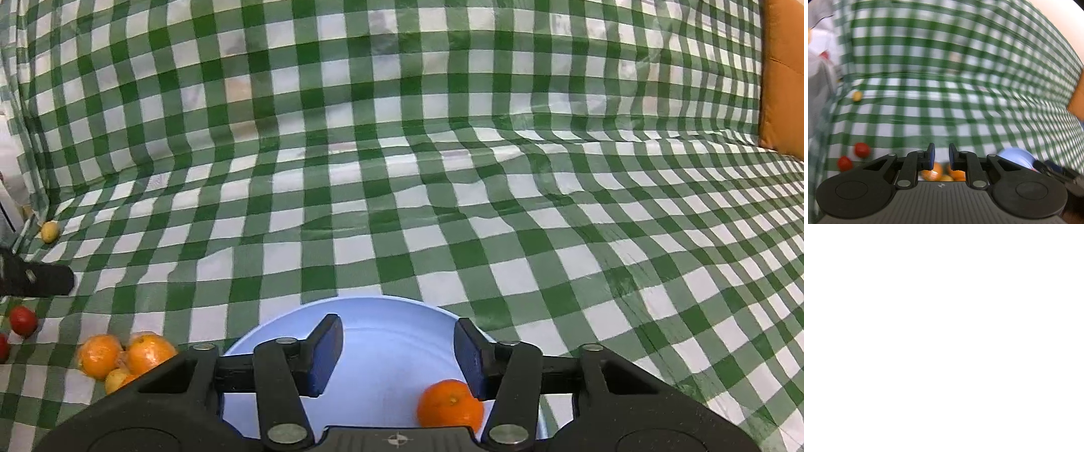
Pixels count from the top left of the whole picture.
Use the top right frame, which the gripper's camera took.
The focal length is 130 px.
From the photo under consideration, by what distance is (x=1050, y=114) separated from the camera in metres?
0.459

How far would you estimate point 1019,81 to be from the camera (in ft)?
1.498

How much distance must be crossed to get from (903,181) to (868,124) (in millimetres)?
222

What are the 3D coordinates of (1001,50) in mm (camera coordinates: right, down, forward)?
(200, -220, 367)

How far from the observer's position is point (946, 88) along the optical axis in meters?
0.371

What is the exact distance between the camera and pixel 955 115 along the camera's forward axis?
314 millimetres

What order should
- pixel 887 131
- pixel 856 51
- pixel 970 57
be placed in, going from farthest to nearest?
pixel 970 57, pixel 856 51, pixel 887 131

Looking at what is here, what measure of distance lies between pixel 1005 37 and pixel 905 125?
16.31 inches

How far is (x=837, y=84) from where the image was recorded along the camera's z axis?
254 millimetres

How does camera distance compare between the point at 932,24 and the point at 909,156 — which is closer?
the point at 909,156

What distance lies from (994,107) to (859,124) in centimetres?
36.5

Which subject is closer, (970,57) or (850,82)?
(850,82)

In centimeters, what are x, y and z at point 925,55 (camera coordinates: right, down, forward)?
(-5.0, -17.3, 34.5)

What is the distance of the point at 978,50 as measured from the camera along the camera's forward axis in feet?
1.176

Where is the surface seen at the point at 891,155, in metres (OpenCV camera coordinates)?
(-0.039, 0.032, 0.090)

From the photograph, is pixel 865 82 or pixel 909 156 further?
pixel 865 82

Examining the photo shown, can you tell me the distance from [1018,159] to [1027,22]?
46.9 centimetres

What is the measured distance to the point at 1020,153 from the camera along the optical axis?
26.0 centimetres

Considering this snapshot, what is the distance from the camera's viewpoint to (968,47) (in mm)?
350

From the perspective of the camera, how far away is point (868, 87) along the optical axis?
1.002 ft

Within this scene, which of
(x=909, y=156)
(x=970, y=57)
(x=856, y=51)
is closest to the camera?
(x=909, y=156)

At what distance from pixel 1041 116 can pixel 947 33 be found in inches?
19.13

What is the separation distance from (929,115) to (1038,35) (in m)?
0.527
